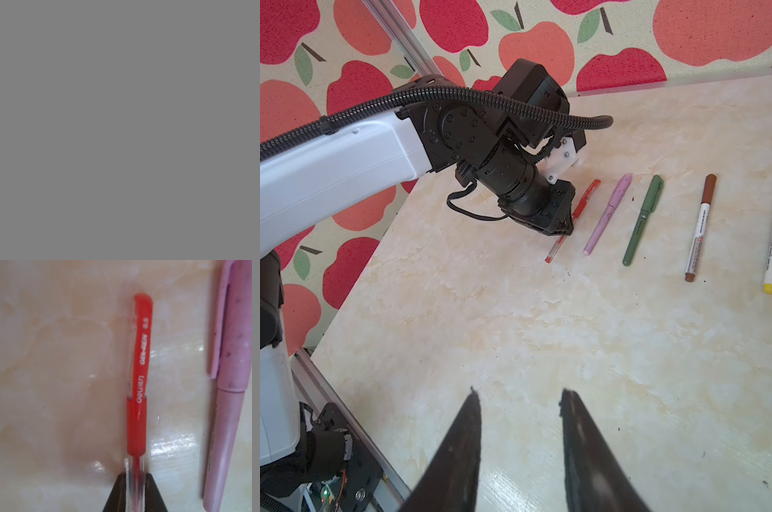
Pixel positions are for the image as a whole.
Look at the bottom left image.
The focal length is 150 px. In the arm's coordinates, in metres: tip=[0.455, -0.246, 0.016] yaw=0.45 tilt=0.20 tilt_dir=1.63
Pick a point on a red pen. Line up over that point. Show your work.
Red pen: at (138, 378)
Where the gripper would land: (133, 480)
Error right in the picture ≈ 0.003 m
Error up in the picture ≈ 0.061 m
Picture right, in the arm's axes = (cos(yaw), sin(yaw)) = (cos(0.45), sin(0.45)) = (0.900, 0.435)
Picture up, in the arm's axes = (-sin(yaw), cos(yaw)) = (-0.435, 0.900)
Move = error right × picture right + error up × picture up = 0.003 × (0.900, 0.435) + 0.061 × (-0.435, 0.900) = (-0.024, 0.056) m
Target = tip + move = (0.455, -0.246) + (-0.024, 0.056) = (0.431, -0.190) m
Distance to move = √((-0.024)² + 0.056²) = 0.061 m
Already lined up (within 0.02 m)? 0.061 ≥ 0.02, so no
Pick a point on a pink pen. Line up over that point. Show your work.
Pink pen: at (232, 378)
Where the gripper would land: (133, 480)
Error right in the picture ≈ 0.047 m
Error up in the picture ≈ 0.061 m
Picture right, in the arm's axes = (cos(yaw), sin(yaw)) = (cos(0.45), sin(0.45)) = (0.900, 0.435)
Picture up, in the arm's axes = (-sin(yaw), cos(yaw)) = (-0.435, 0.900)
Move = error right × picture right + error up × picture up = 0.047 × (0.900, 0.435) + 0.061 × (-0.435, 0.900) = (0.016, 0.075) m
Target = tip + move = (0.455, -0.246) + (0.016, 0.075) = (0.471, -0.171) m
Distance to move = √(0.016² + 0.075²) = 0.077 m
Already lined up (within 0.02 m)? 0.077 ≥ 0.02, so no
